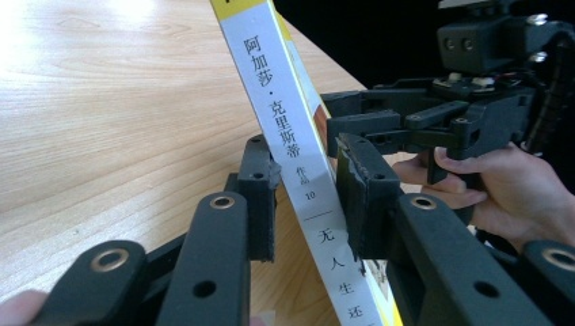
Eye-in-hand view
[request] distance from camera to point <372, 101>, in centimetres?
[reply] 22.4 cm
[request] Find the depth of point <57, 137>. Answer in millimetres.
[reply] 175 mm
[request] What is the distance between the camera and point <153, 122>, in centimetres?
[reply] 21.8 cm
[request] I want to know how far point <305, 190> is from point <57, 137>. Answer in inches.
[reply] 6.4 in
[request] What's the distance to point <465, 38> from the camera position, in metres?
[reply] 0.184 m
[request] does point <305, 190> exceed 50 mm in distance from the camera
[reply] yep
